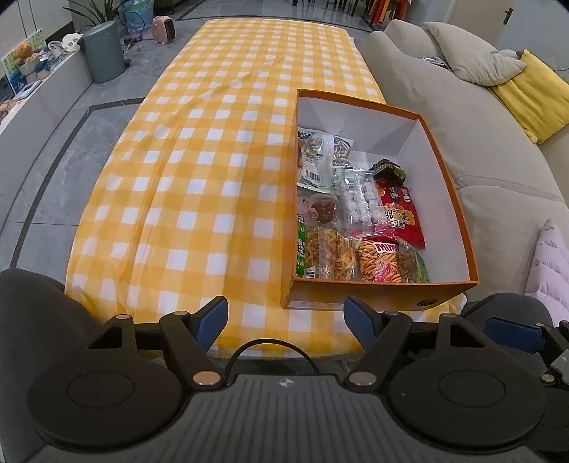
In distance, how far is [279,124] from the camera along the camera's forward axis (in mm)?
479

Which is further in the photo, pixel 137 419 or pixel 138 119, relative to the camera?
pixel 138 119

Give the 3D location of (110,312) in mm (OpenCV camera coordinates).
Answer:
(-233, 100, 286)

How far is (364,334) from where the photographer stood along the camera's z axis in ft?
0.36

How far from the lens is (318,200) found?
367mm

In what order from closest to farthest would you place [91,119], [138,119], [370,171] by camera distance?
[370,171] < [138,119] < [91,119]

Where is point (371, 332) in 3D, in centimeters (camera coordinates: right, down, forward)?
(3.5, 4.0, 10.1)

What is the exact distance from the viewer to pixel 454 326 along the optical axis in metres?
0.08

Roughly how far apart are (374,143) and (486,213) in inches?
12.71

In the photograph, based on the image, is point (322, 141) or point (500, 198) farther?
point (500, 198)

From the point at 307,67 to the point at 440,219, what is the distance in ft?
1.78

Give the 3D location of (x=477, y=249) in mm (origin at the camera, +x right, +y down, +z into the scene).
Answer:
(421, 28, 474)

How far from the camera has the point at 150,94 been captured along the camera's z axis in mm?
507

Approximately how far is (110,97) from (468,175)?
1727mm

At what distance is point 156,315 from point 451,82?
1152mm

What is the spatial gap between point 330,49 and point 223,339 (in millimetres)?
872

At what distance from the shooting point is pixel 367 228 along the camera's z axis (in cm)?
34.8

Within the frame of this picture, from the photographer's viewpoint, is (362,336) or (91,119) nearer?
(362,336)

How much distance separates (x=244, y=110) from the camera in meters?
0.49

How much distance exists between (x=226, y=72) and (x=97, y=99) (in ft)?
3.95

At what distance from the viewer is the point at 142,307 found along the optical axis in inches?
11.76

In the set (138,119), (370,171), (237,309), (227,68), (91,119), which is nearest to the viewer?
(237,309)

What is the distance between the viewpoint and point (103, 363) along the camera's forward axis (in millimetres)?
55
